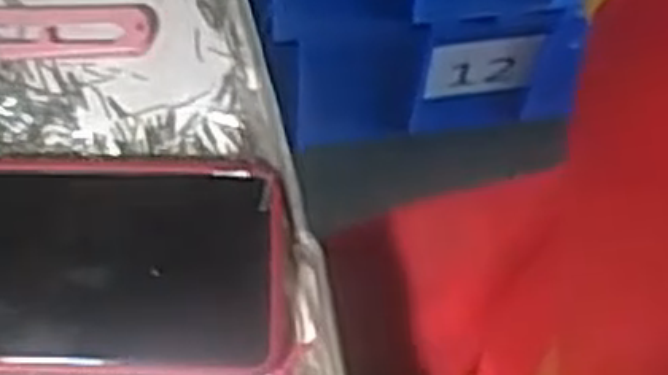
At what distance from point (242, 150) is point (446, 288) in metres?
0.091

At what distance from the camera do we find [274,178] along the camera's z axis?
405 mm

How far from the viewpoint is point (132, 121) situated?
431 millimetres

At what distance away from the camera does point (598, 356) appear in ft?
0.930

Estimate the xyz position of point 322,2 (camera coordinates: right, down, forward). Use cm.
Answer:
(-1.0, -14.4, 91.6)

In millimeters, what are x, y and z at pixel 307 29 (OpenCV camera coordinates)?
(-22, -128, 949)

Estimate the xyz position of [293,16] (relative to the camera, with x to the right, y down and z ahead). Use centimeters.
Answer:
(-3.3, -13.5, 92.7)

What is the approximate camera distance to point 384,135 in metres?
1.156

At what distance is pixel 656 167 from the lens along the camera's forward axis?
0.252 meters

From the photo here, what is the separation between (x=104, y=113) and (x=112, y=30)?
34 mm

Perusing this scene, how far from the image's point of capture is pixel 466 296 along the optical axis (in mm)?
431

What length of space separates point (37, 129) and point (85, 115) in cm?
1.9

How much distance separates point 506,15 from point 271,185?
1.952ft

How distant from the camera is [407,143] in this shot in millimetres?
1170

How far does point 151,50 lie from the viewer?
0.442 metres

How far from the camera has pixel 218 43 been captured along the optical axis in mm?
448
